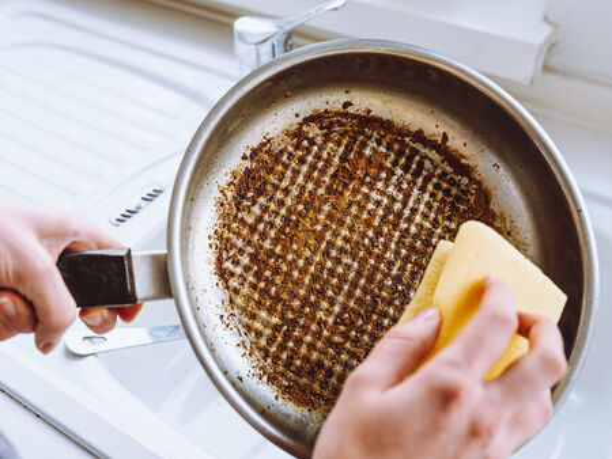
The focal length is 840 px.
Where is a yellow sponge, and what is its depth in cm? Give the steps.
Pixel: (467, 279)
Opposite edges: (423, 276), (565, 302)
Apparent size = √((565 − 423)² + (302 − 276)²) = 144 px
Physical size ≈ 8.4 cm
Depth = focal length × physical size / apparent size = 840 × 8.4 / 144 = 49.0 cm
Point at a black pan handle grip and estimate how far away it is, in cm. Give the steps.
Pixel: (99, 277)
Opposite edges: (57, 266), (133, 284)
Apparent size = √((133 − 57)² + (284 − 266)²) = 78 px
Physical size ≈ 4.9 cm
Depth = focal length × physical size / apparent size = 840 × 4.9 / 78 = 52.8 cm
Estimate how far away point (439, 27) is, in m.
0.774
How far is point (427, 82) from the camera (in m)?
0.614
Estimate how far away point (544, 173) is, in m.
0.582
